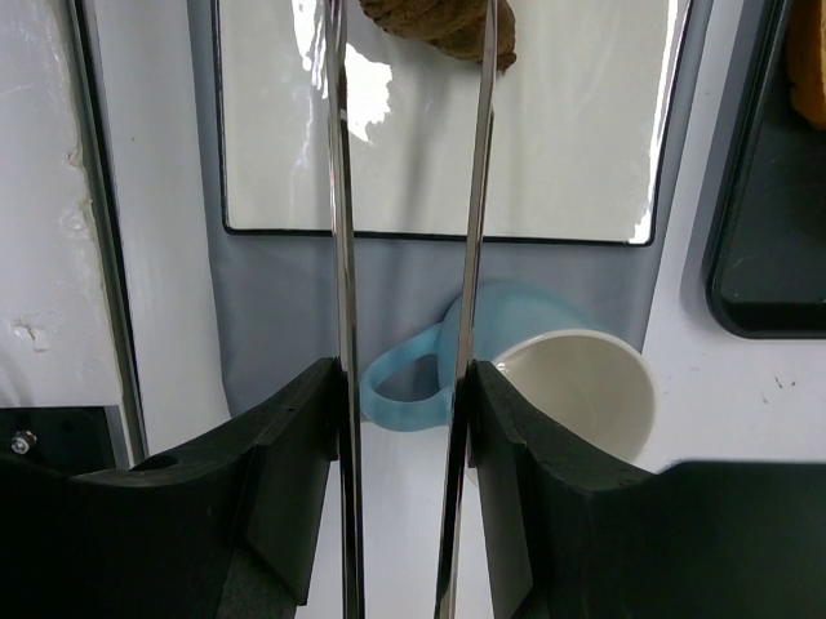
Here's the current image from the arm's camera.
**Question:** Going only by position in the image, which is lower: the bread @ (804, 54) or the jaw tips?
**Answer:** In the image, the jaw tips appear lower than the bread @ (804, 54).

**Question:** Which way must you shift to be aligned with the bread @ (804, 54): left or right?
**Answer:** Compared with the jaws, the bread @ (804, 54) is off to the right.

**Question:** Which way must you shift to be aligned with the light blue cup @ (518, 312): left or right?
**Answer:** Compared with the jaws, the light blue cup @ (518, 312) is off to the right.

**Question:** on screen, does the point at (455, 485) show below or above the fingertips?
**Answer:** In the photo, the point at (455, 485) is below the fingertips.

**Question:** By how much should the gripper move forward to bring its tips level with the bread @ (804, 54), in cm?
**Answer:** In the pointing direction, the distance still to close between the jaws and the bread @ (804, 54) is 17.9cm.

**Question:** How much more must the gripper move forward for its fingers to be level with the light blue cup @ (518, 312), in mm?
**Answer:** Along the tool axis, the light blue cup @ (518, 312) sits beyond the tool tip by 53mm.

